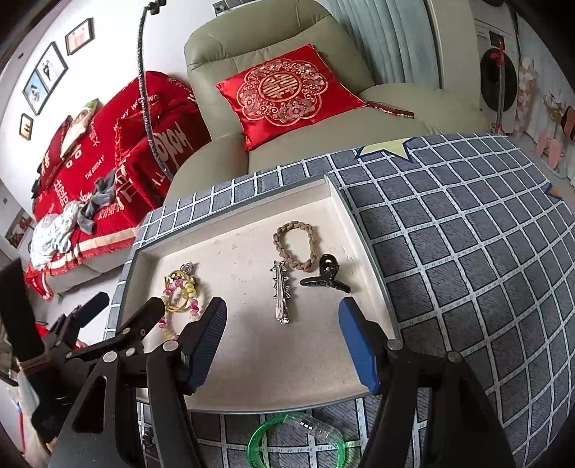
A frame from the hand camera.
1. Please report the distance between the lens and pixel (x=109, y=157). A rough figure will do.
roughly 108 cm
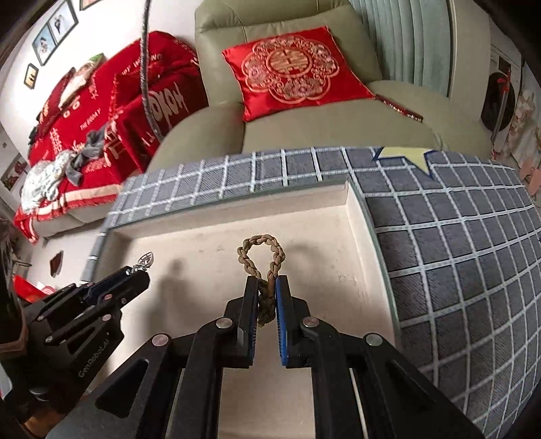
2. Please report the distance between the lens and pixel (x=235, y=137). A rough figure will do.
roughly 50 cm
